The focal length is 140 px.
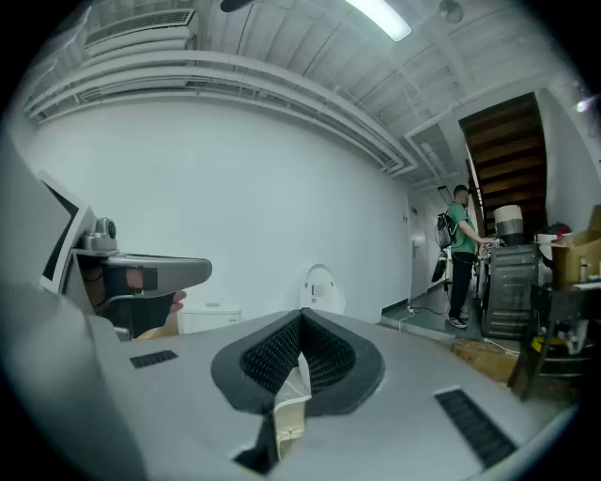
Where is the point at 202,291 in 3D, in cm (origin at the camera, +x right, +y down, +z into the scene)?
(-69.5, 35.9, 84.6)

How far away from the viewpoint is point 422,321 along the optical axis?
1288 millimetres

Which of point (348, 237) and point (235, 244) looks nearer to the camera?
point (235, 244)

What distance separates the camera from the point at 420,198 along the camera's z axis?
2.77 meters

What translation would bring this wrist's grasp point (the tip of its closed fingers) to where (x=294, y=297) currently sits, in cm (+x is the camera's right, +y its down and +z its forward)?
(-5.4, 42.6, 104.1)

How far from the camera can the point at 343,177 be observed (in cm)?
156.0

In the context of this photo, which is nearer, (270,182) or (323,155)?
(270,182)

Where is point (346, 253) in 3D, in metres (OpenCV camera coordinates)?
(0.468, 0.134, 1.454)

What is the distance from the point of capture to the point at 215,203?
943mm

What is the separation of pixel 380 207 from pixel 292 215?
139.6 cm

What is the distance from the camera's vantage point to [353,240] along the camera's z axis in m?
1.52

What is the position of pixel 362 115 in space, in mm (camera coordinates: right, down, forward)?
(646, -1322, 1137)

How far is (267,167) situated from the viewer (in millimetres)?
1152

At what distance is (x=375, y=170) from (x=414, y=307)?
7.334 feet

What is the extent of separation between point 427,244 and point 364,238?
2496mm

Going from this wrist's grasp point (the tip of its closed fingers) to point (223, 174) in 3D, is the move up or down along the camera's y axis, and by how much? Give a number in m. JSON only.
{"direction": "up", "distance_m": 0.577}

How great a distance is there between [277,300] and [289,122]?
1804 mm

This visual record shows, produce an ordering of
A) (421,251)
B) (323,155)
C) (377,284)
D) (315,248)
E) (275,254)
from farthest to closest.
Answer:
(421,251) > (377,284) > (323,155) > (315,248) > (275,254)

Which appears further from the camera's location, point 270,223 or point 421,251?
point 421,251

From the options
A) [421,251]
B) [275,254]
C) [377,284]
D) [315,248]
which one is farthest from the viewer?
[421,251]

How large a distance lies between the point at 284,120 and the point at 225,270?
160.0 centimetres

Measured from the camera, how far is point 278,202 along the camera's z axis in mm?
1169

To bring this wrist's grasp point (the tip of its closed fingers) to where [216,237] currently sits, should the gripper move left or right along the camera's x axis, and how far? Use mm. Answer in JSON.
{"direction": "left", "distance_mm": 603}

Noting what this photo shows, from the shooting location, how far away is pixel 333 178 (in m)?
1.49

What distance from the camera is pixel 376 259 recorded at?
1.69m

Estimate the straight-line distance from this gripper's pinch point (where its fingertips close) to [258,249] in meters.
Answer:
1.01

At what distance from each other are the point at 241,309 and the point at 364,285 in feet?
4.37
